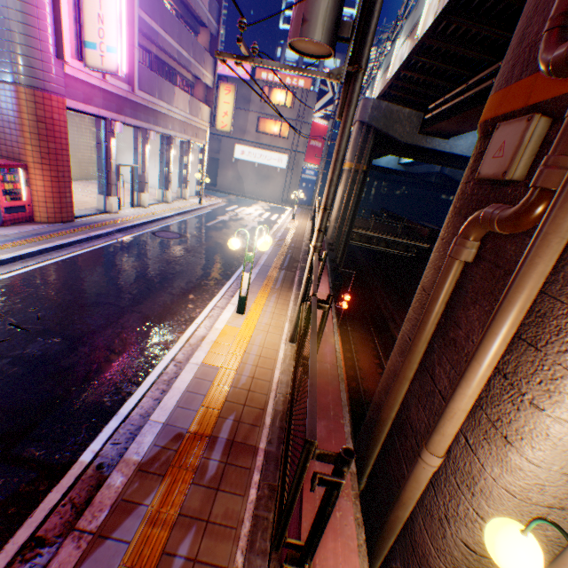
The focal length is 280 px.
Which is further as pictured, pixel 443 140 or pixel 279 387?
pixel 443 140

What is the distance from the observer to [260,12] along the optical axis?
50281 millimetres

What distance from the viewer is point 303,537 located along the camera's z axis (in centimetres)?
231

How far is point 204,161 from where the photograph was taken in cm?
2384

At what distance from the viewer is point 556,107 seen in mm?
2576

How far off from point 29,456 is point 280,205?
3131 cm

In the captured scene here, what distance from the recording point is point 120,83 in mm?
12461

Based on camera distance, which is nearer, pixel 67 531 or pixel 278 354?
pixel 67 531

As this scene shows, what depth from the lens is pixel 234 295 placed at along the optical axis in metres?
8.93

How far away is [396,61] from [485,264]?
16798mm

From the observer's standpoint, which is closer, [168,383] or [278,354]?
[168,383]

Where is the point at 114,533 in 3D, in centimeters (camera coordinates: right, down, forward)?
(-172, 254, 289)

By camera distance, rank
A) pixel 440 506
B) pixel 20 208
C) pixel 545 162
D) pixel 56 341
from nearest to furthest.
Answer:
pixel 545 162 → pixel 440 506 → pixel 56 341 → pixel 20 208

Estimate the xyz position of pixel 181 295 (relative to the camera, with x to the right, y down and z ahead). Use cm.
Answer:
(-297, 35, 823)

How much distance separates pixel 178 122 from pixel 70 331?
17.2 m

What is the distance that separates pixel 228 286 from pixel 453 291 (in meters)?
7.14

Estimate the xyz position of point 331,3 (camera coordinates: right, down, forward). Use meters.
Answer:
(0.71, -4.18, 4.24)

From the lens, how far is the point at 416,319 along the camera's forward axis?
4.42 m

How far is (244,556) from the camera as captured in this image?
2932 mm

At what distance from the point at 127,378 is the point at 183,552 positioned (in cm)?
299

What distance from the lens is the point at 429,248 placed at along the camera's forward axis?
82.5ft

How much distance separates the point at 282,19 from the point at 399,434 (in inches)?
2652

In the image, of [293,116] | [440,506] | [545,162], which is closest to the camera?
[545,162]
